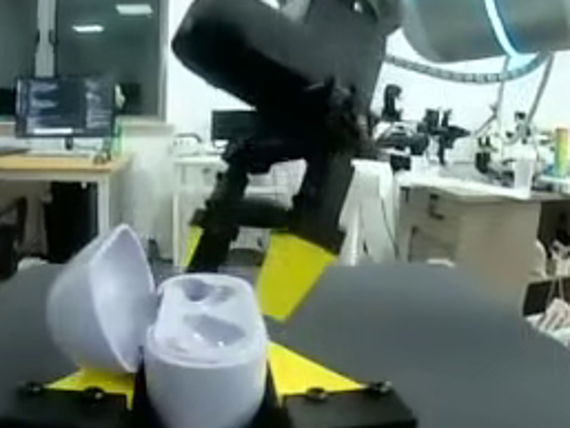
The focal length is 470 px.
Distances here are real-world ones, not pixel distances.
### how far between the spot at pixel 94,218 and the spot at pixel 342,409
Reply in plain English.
The actual distance between the spot at pixel 94,218 and the spot at pixel 342,409 is close to 225.4 centimetres.

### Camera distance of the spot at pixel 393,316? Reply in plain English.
Along the camera's viewing axis, the spot at pixel 393,316 is 55.6 centimetres out.

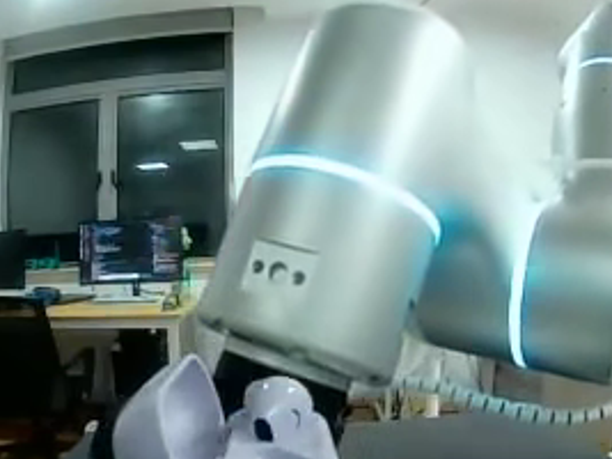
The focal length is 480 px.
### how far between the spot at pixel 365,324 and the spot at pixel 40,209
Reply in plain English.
The actual distance between the spot at pixel 365,324 and the spot at pixel 40,209 is close to 325.8 centimetres.

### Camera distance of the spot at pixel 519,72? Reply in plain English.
Along the camera's viewing axis, the spot at pixel 519,72 is 275.8 centimetres out.

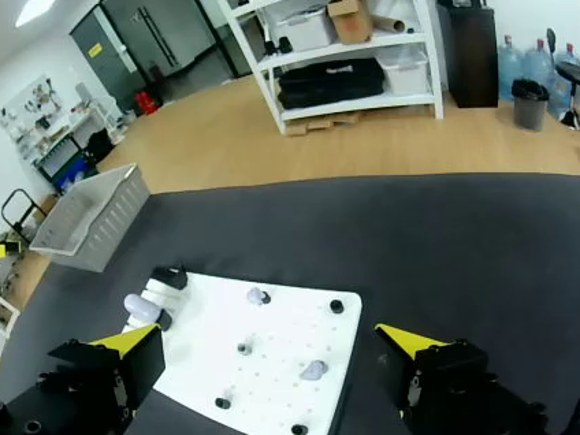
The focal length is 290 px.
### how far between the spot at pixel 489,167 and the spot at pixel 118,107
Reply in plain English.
The actual distance between the spot at pixel 489,167 and the spot at pixel 118,107 is close to 587.6 centimetres.

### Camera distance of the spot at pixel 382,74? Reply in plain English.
Along the camera's viewing axis, the spot at pixel 382,74 is 169.8 centimetres out.

